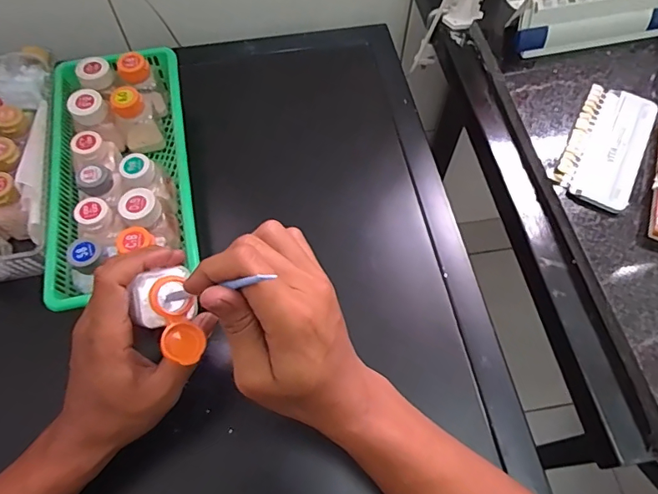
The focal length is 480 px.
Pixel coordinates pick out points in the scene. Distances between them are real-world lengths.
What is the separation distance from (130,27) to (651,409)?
2.395 ft

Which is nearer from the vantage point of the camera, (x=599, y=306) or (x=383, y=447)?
(x=383, y=447)

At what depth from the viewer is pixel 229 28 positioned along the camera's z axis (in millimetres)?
740

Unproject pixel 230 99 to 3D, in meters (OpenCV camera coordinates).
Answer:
(-0.122, -0.183, 0.590)

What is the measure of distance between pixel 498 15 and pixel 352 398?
1.768 feet

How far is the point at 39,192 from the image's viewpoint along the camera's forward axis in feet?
1.48

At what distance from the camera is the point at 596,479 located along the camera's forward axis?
103.6 centimetres

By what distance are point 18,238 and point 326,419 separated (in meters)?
0.40

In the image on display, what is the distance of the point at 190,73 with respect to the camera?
0.56 m

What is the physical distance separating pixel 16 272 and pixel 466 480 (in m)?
0.44

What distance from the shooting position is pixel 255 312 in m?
0.28

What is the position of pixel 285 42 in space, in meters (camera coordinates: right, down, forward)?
(-0.058, -0.274, 0.640)

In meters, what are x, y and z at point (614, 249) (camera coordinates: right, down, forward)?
(0.248, 0.002, 0.419)

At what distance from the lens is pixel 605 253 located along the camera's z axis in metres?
0.42

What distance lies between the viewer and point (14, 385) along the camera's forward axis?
2.185 ft

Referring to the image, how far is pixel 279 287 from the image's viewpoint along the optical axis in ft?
0.91

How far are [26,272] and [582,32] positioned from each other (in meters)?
0.63

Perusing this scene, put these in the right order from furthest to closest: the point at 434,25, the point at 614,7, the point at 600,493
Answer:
the point at 600,493 → the point at 434,25 → the point at 614,7

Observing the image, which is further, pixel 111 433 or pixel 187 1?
pixel 187 1

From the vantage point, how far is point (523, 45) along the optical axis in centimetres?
51.7

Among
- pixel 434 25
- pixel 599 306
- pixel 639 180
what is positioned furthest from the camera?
pixel 434 25

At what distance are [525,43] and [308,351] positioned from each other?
0.43 meters

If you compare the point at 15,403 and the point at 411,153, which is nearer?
the point at 411,153
